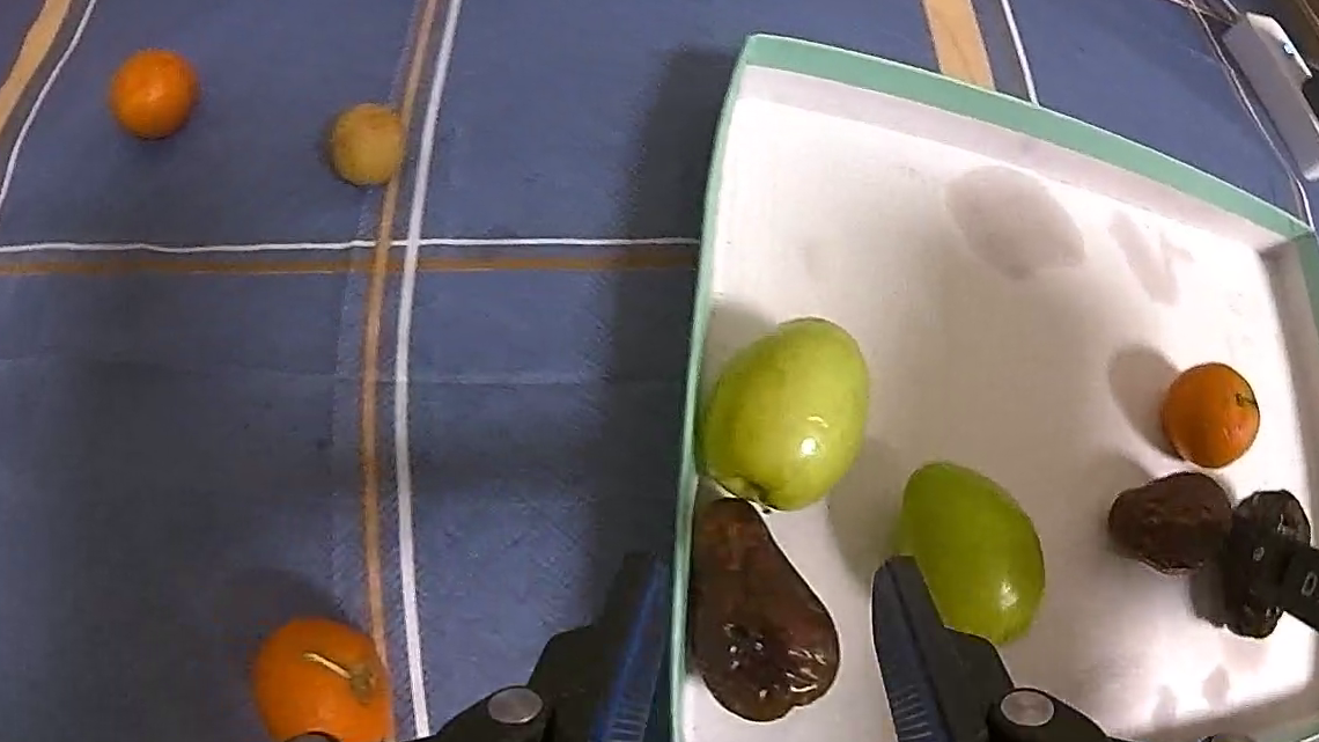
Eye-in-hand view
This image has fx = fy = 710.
Q: If the right half of the photo were blacked out, could you still see the part of the white tray at <1024, 272>?
A. no B. yes
A: A.
Q: Would the white tray at <1024, 272> get closer to the centre if the camera's view shifted left?
A. no B. yes
A: A.
